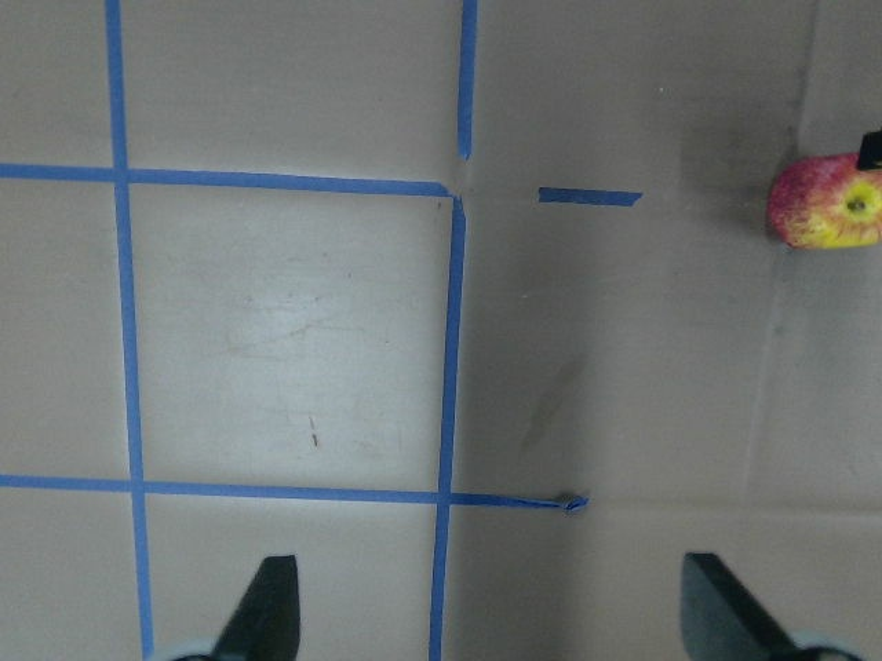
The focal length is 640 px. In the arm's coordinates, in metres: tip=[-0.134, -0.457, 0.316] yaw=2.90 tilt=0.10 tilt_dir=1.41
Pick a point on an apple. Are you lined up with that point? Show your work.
Apple: at (824, 203)
Spot straight below the gripper: (457, 321)
Gap right in the image ~ 0.233 m
Gap up in the image ~ 0.084 m
Image right, in the arm's axes = (cos(yaw), sin(yaw)) = (cos(2.90), sin(2.90)) = (-0.971, 0.239)
Image up, in the arm's axes = (-sin(yaw), cos(yaw)) = (-0.239, -0.971)
Move = gap right * image right + gap up * image up = 0.233 * (-0.971, 0.239) + 0.084 * (-0.239, -0.971) = (-0.246, -0.026) m
New position = tip + move = (-0.134, -0.457) + (-0.246, -0.026) = (-0.380, -0.483) m
Length of the move = sqrt((-0.246)**2 + (-0.026)**2) = 0.247 m
Lined up (within 0.02 m)? 0.247 >= 0.02, so no
